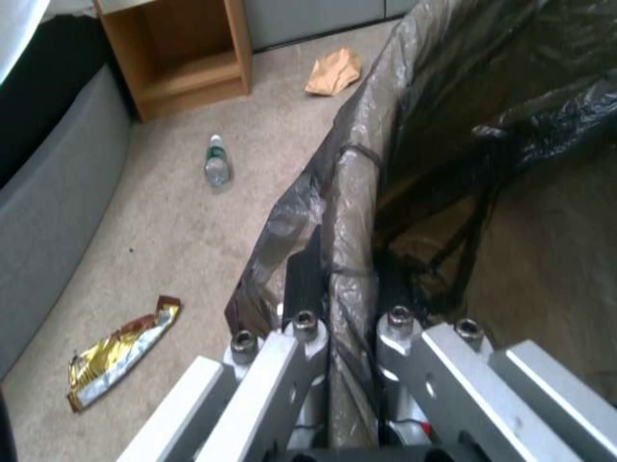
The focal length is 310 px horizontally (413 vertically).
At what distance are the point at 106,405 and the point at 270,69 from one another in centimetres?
100.8

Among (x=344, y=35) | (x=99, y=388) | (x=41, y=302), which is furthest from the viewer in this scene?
(x=344, y=35)

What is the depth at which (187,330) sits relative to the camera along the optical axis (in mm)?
565

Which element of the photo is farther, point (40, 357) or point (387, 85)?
point (40, 357)

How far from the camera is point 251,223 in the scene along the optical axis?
71.5 cm

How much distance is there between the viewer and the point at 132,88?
108.0 cm

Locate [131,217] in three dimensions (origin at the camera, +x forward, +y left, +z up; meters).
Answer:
(0.800, 0.452, 0.029)

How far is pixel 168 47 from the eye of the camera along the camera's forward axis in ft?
4.330

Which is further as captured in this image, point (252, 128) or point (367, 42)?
point (367, 42)

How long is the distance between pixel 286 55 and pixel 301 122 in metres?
0.450

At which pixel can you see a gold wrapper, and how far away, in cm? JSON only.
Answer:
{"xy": [118, 353], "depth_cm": 53.1}

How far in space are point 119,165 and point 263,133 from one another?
431 millimetres

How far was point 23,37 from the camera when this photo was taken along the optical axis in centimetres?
60.8

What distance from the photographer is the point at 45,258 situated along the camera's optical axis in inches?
25.45

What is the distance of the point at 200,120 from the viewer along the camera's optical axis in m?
1.058

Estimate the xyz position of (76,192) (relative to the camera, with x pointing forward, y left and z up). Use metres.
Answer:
(0.743, 0.552, 0.070)

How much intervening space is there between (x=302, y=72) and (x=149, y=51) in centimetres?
60.8

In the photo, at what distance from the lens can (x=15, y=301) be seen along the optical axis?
587mm
